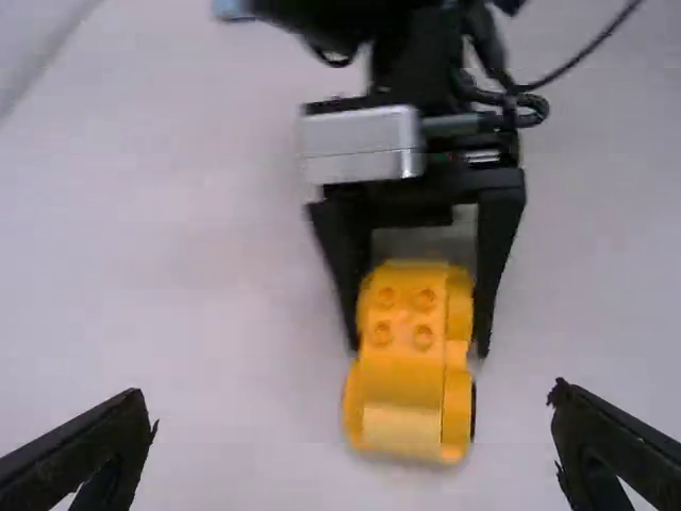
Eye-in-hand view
[request] Verify: the spot at [530, 329] has smaller depth from the camera than the car at [404, 373].
[reply] No
[request] How much distance lies between the spot at [591, 28] and the car at [404, 373], point to point?
[reply] The distance of the spot at [591, 28] from the car at [404, 373] is about 0.374 metres.
[request] Please determine how far apart the spot at [328, 166] and the spot at [386, 445] are.
[reply] The spot at [328, 166] and the spot at [386, 445] are 0.122 metres apart.
[request] Where along the depth axis is the spot at [591, 28], counting from the camera?
[reply] The distance between the lens and the spot at [591, 28] is 0.369 metres.
[request] between the spot at [386, 445] and the spot at [328, 166] which is further from camera
[reply] Between the spot at [386, 445] and the spot at [328, 166], the object deeper in the scene is the spot at [386, 445].
[request] For the log: distance between the spot at [147, 450] and the spot at [44, 419]?
[reply] Taking depth into account, the spot at [147, 450] and the spot at [44, 419] are 0.193 metres apart.
[request] Guess how far the spot at [44, 419] is from the lens.
[reply] From the look of it, the spot at [44, 419] is 0.233 metres from the camera.
